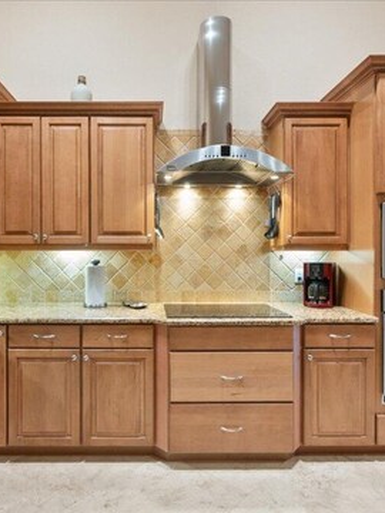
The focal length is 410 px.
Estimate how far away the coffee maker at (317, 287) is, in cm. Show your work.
Opposite edges: (319, 262), (319, 308)
Actual size ≈ 34.1 cm
Size in the image = 308 - 262 = 46 px
Distance from the camera = focal length * actual size / size in the image = 410 * 34.1 / 46 = 303.9 cm
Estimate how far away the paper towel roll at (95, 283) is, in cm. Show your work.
Opposite edges: (95, 258), (95, 308)
Actual size ≈ 36.9 cm
Size in the image = 308 - 258 = 50 px
Distance from the camera = focal length * actual size / size in the image = 410 * 36.9 / 50 = 302.6 cm
